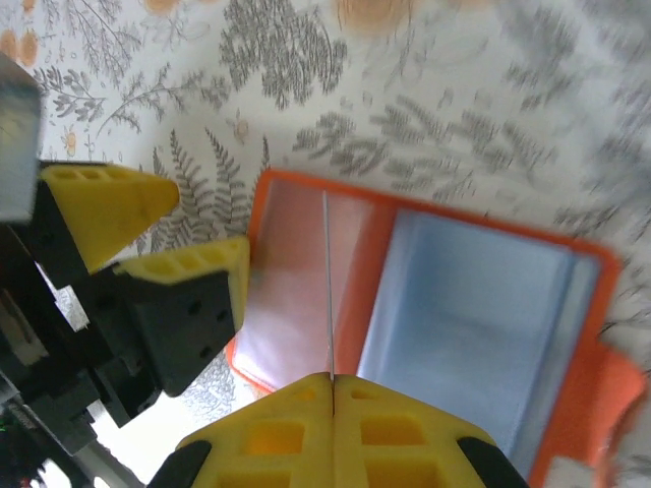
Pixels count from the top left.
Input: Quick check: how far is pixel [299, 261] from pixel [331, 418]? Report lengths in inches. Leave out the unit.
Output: 4.6
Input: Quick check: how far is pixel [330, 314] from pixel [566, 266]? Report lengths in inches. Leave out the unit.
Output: 3.7
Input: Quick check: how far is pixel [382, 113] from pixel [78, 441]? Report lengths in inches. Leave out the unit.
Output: 6.7
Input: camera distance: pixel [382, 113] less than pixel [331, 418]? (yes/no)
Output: no
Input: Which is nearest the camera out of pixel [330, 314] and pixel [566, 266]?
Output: pixel [566, 266]
